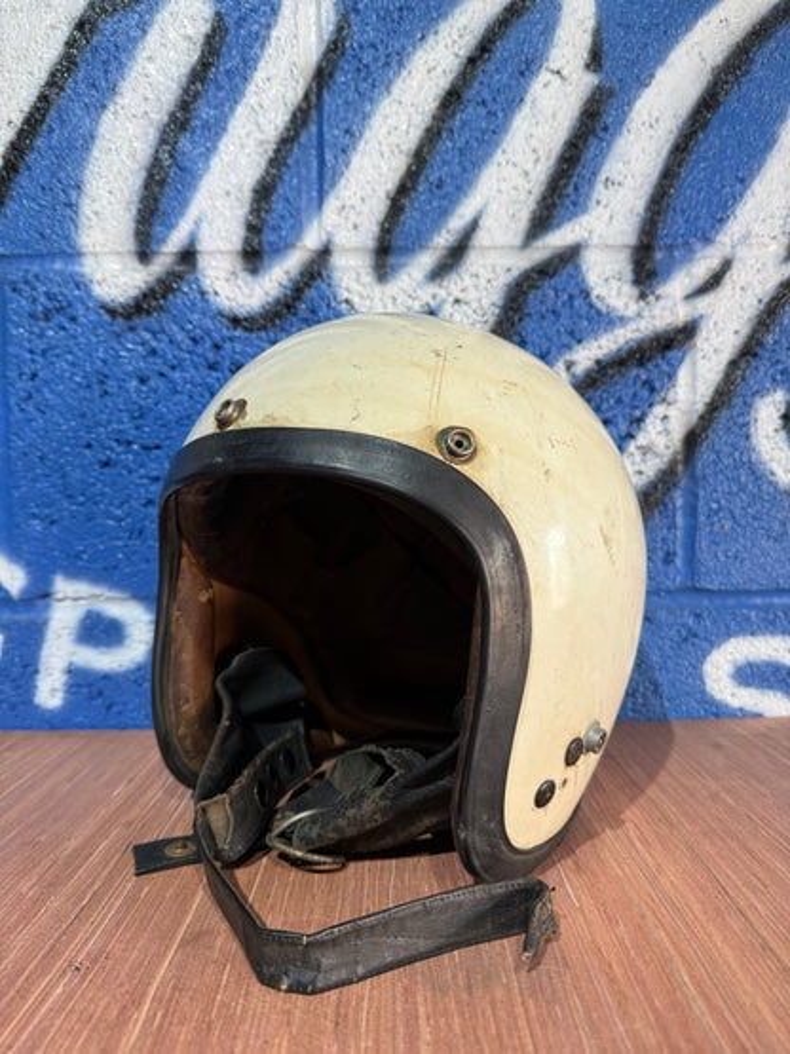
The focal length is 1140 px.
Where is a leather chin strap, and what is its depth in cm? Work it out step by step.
Pixel: (325, 832)
Edges: (211, 749), (534, 961)
Size in the image = √((534 − 211)² + (961 − 749)²) = 386 px
Real size ≈ 19.5 cm
Depth = focal length × real size / size in the image = 1140 × 19.5 / 386 = 57.6 cm
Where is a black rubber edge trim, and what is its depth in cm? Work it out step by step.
Pixel: (494, 599)
Edges: (251, 428), (559, 838)
Size in the image = √((559 − 251)² + (838 − 428)²) = 513 px
Real size ≈ 23.4 cm
Depth = focal length × real size / size in the image = 1140 × 23.4 / 513 = 52.0 cm
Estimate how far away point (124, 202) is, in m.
0.790
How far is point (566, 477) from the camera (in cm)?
54.9
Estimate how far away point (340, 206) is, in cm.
79.4
